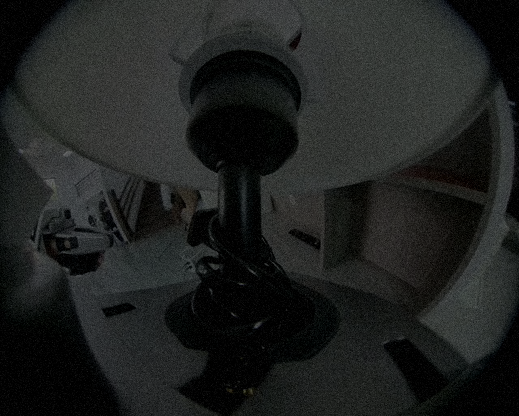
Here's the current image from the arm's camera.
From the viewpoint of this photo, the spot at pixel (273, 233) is 56 cm away.
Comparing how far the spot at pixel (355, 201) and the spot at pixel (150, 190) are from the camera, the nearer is the spot at pixel (355, 201).
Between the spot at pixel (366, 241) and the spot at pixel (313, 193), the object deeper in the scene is the spot at pixel (313, 193).
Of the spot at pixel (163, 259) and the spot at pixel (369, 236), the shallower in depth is the spot at pixel (369, 236).
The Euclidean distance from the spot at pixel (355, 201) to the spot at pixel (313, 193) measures 16 cm.
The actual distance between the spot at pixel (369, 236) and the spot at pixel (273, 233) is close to 38 cm.
